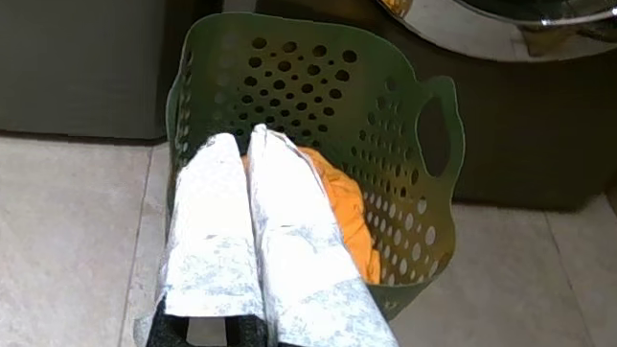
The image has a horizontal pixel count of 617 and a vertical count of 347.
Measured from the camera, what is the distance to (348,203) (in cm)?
78.3

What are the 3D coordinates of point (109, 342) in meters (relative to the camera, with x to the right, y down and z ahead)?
(-0.255, 0.217, 0.766)

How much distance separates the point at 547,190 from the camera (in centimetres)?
108.8

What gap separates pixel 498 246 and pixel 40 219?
719mm

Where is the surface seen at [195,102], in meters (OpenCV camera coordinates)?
(-0.151, -0.096, 0.813)

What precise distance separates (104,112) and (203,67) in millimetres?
234

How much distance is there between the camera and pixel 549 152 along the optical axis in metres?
1.019

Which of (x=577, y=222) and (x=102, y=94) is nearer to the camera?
(x=102, y=94)

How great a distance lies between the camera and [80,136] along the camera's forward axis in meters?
0.982

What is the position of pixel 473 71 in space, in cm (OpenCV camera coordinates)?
(21.5, -13.7, 88.2)

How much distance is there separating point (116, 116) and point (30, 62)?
15.8cm

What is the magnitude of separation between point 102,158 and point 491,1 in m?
0.601

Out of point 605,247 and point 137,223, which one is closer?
point 137,223

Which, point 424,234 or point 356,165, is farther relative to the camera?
point 356,165

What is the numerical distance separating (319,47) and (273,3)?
0.082m

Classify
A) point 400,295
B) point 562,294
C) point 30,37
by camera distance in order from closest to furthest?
point 400,295 < point 30,37 < point 562,294

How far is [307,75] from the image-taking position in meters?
0.846

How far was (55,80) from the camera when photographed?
86.8 cm

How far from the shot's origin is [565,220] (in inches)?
44.82

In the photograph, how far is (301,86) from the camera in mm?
860

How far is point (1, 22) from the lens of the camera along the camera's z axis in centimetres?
78.3

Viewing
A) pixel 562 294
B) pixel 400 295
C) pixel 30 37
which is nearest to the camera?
pixel 400 295

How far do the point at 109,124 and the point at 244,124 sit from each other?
8.98 inches
